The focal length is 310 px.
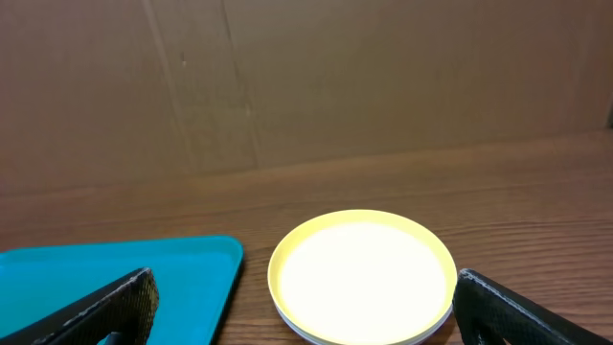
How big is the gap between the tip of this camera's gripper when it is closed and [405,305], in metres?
0.234

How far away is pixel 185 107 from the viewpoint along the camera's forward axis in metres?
0.614

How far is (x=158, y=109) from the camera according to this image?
0.620m

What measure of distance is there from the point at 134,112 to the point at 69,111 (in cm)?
14.1

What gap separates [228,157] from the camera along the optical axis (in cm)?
65.4

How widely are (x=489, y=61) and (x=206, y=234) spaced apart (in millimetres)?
554

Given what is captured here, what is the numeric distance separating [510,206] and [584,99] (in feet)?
1.069

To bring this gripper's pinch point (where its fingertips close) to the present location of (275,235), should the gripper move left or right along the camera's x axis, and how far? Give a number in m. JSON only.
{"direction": "left", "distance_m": 0.039}

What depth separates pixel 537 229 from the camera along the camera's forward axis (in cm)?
36.0

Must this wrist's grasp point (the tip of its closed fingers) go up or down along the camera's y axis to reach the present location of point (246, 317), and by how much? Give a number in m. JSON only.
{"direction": "down", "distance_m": 0.113}

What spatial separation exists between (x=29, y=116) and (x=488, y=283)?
85.6 cm

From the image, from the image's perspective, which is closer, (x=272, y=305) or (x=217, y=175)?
(x=272, y=305)

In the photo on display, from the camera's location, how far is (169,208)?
55.6cm

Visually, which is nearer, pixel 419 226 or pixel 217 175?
pixel 419 226

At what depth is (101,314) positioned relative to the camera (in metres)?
0.070

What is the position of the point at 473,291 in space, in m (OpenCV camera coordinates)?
(0.046, 0.033, 0.084)

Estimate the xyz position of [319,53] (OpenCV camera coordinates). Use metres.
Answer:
(0.028, -0.210, 0.552)

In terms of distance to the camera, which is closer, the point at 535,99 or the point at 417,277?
the point at 417,277

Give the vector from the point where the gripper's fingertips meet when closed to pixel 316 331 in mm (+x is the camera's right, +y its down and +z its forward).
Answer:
(12, 109, 183)

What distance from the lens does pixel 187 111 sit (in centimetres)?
61.7

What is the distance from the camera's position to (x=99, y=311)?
7.0cm

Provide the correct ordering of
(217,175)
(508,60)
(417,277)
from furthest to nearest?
(217,175) > (508,60) > (417,277)

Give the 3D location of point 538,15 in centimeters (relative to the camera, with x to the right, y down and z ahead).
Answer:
(38.4, -25.4, 50.2)

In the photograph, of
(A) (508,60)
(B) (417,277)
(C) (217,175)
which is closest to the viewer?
(B) (417,277)

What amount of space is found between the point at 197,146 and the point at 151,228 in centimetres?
20.7

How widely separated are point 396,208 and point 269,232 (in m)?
0.183

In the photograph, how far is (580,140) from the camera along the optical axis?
0.541 meters
